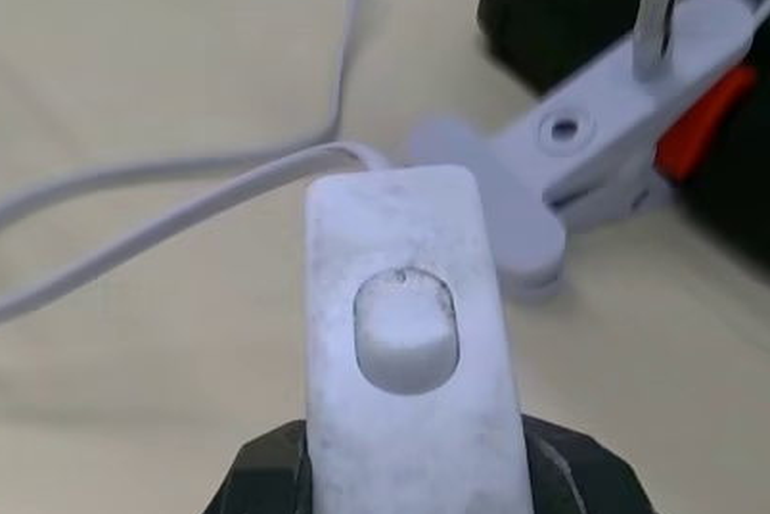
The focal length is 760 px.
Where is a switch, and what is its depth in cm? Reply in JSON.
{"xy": [414, 374], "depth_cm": 8.3}
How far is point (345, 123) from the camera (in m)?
0.285
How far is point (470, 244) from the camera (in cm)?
9.2
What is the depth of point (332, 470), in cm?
8.1
